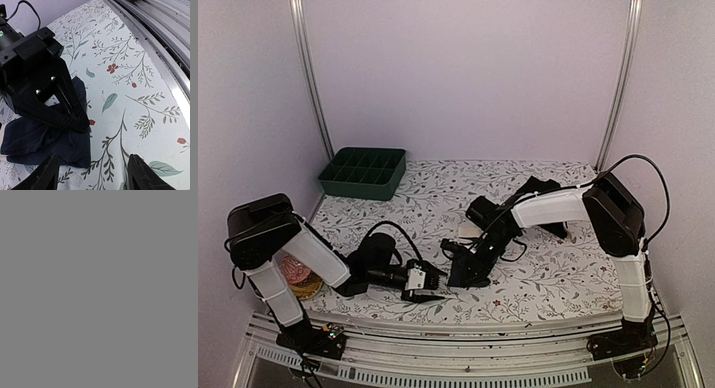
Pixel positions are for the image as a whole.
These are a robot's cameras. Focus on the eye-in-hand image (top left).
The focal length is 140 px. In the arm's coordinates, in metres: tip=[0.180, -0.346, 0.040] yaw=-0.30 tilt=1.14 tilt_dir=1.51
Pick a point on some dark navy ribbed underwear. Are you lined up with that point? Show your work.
Dark navy ribbed underwear: pixel (43, 140)
Where the gripper would land if lowered straight down: (111, 165)
Offset right in the picture ≈ -0.085 m
Offset up in the picture ≈ 0.032 m
Picture right, in the arm's axes = (cos(yaw), sin(yaw)) = (cos(-0.30), sin(-0.30)) = (0.955, -0.296)
Picture up, in the arm's axes = (-sin(yaw), cos(yaw)) = (0.296, 0.955)
Move = offset right × picture right + offset up × picture up = -0.085 × (0.955, -0.296) + 0.032 × (0.296, 0.955) = (-0.072, 0.056) m
Target = tip + move = (0.180, -0.346) + (-0.072, 0.056) = (0.108, -0.290) m
Length of the move = √((-0.072)² + 0.056²) = 0.091 m
Lined up (within 0.02 m)? 0.091 ≥ 0.02, so no
